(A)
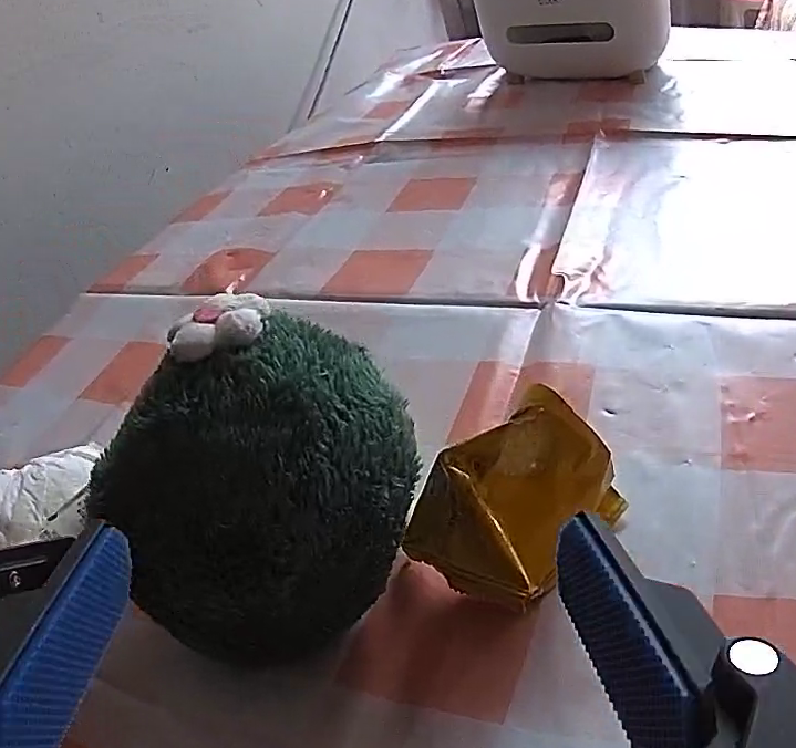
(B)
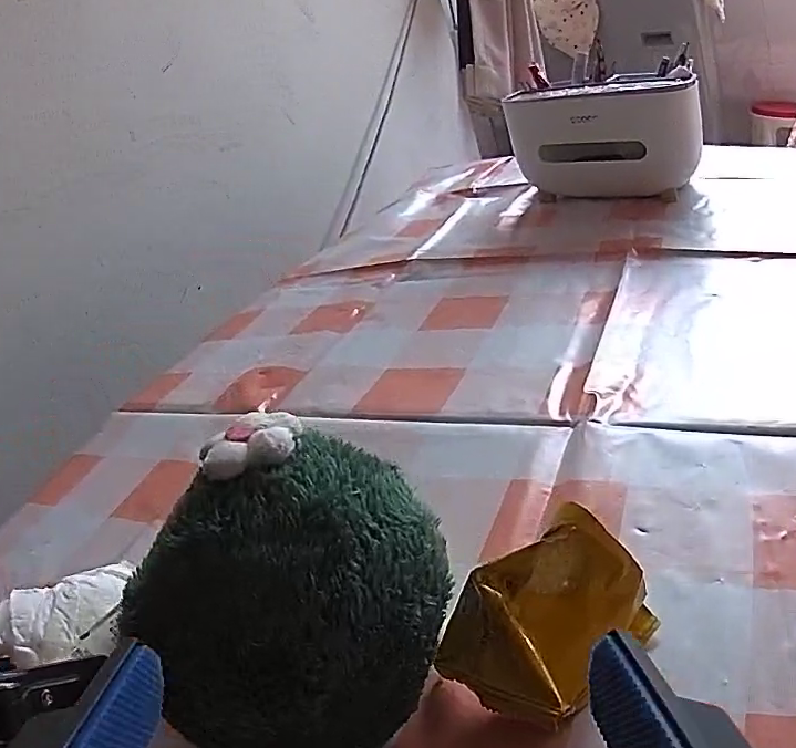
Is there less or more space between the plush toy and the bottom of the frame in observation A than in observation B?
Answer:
More
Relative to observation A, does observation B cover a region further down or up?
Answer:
Up
